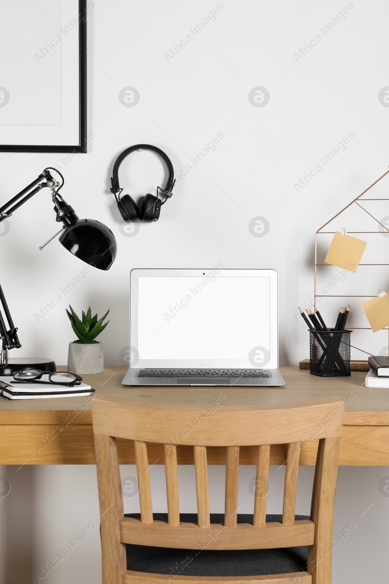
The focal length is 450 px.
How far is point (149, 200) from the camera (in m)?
1.424
